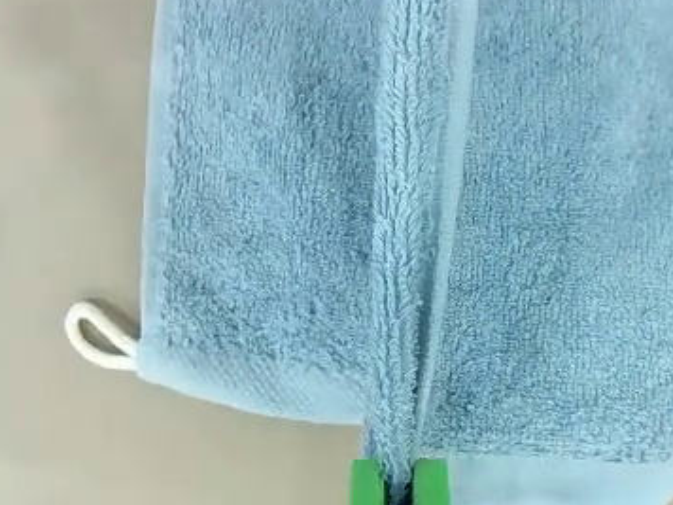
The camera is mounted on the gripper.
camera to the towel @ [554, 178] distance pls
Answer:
about 0.187 metres
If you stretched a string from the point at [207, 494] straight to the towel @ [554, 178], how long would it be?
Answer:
about 0.161 metres
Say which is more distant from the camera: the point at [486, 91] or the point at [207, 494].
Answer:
the point at [207, 494]
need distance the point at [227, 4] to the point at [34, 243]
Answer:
about 0.105 metres
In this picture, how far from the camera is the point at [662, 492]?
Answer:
about 0.194 metres
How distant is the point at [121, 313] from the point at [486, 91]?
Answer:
about 0.137 metres
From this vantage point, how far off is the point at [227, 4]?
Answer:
about 0.195 metres
